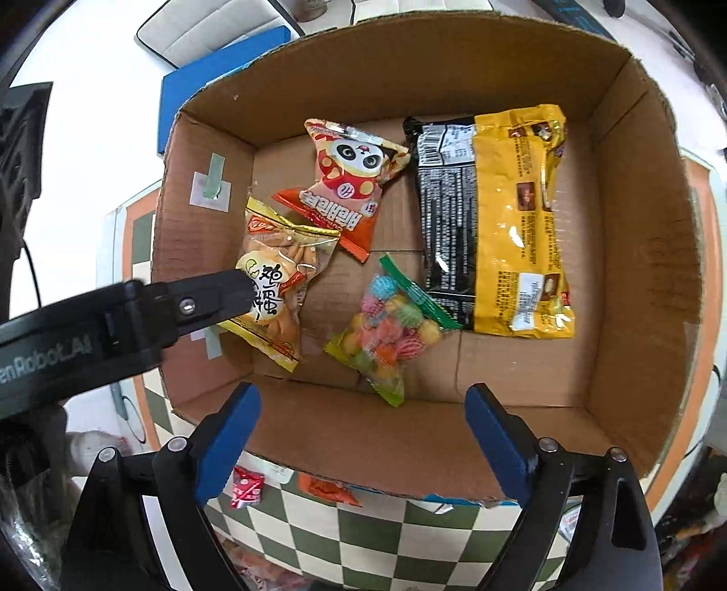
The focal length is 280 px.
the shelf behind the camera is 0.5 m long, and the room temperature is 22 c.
Depth reading at the red panda bag at [350, 182] (cm)? Reply in plain English.

19.1cm, roughly.

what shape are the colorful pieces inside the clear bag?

they're round, like little balls.

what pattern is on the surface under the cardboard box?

green and white checks

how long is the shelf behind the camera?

the shelf is 0.5 m long.

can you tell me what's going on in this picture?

a robot gripper is over an open cardboard box with four snack and candy packages in it, sitting on a checkered surface.

Tell me the distance between the red panda bag at [350, 182] and pixel [347, 164]. Report lengths in cm. Reply in plain English.

Roughly 1.4cm in a straight line.

Hey, which is nearer the camera, pixel [336, 546] or pixel [286, 160]? Reply in plain English.

pixel [286, 160]

How much distance separates the camera from pixel [347, 164] (cm)? Reply in plain English.

18.7cm or so.

